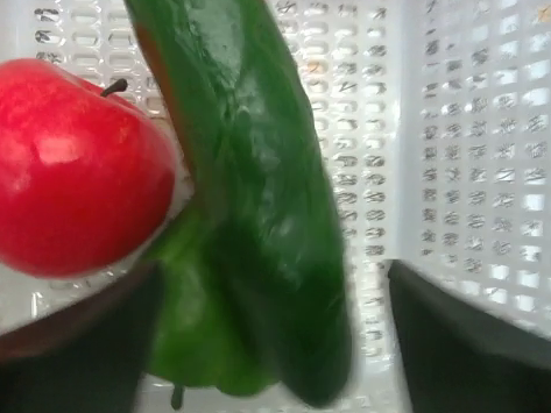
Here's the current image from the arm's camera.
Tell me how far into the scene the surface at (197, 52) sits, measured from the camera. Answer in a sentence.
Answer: That's 0.113 m.
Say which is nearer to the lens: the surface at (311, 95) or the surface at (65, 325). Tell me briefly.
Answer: Should be the surface at (65, 325).
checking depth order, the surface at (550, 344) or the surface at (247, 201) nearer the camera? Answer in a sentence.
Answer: That would be the surface at (550, 344).
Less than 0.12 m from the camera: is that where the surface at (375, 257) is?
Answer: No
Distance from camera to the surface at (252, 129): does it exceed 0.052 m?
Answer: Yes
